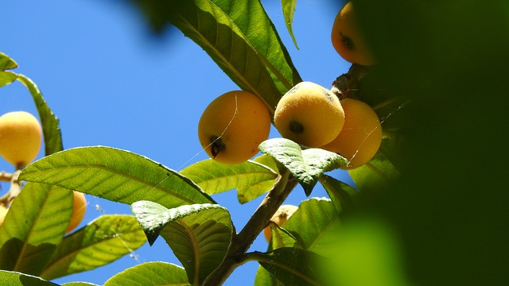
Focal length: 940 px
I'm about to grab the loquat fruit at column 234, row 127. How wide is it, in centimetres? 4.0 centimetres
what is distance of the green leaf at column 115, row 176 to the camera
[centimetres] 51.6 centimetres
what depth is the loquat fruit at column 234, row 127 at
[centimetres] 49.7 centimetres
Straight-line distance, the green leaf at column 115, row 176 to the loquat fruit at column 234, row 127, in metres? 0.073 metres
